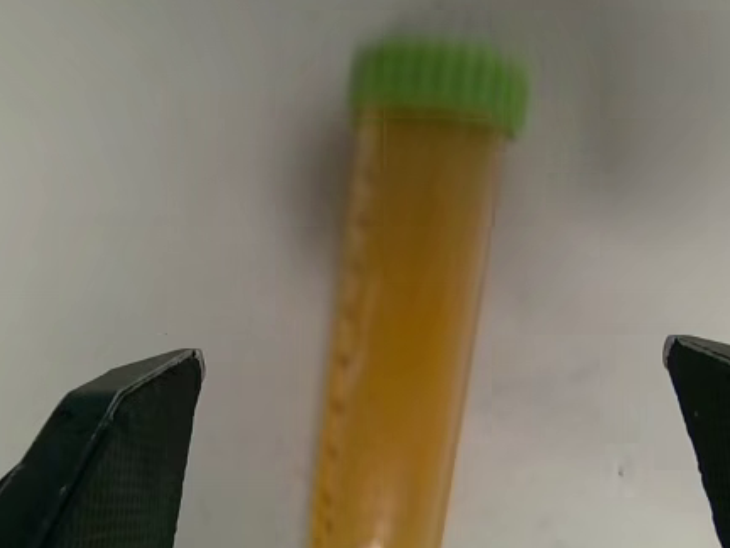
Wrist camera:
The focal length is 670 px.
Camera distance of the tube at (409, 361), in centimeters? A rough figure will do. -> 13
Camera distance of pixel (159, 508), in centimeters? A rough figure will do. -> 8
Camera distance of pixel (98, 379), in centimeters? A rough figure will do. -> 8
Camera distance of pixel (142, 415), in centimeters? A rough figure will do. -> 8
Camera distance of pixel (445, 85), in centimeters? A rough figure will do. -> 12
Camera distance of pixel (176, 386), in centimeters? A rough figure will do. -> 9
